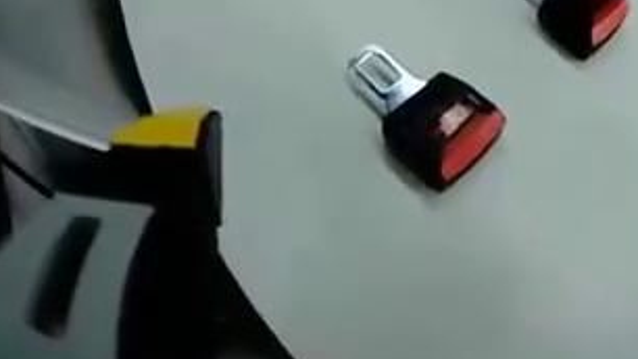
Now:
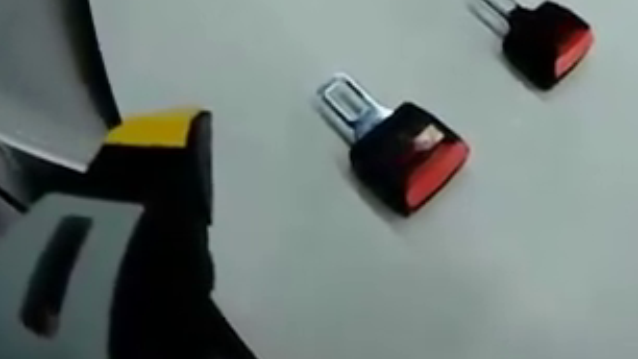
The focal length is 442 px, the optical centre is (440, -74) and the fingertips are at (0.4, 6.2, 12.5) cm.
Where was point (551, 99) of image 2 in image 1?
[588, 68]
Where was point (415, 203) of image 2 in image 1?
[450, 177]
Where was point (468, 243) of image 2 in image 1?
[503, 221]
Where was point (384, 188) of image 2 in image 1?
[418, 162]
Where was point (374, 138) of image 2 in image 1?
[407, 111]
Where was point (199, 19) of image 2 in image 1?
out of view
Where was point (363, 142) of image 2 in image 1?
[396, 115]
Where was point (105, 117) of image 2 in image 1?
[131, 98]
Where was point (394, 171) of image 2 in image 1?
[427, 144]
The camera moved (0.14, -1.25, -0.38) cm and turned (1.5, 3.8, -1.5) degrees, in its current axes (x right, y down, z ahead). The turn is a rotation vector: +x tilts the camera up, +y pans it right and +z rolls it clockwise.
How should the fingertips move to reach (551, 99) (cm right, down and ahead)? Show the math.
Match in image 1: (588, 68)
Lens distortion: too large to triangulate
Depth by eye ≈ 26.2 cm
Right of the camera ≈ 7.1 cm
Down from the camera ≈ 11.1 cm
From the fingertips = (right, down, depth) − fingertips = (7.1, 11.1, 26.2) − (0.4, 6.2, 12.5) = (6.7, 4.9, 13.7) cm
Between the fingers? no
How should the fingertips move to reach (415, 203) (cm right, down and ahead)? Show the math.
Match in image 1: (450, 177)
Lens distortion: too large to triangulate
Depth by eye ≈ 18.7 cm
Right of the camera ≈ -1.2 cm
Down from the camera ≈ 13.7 cm
From the fingertips = (right, down, depth) − fingertips = (-1.2, 13.7, 18.7) − (0.4, 6.2, 12.5) = (-1.6, 7.5, 6.2) cm
Between the fingers? no
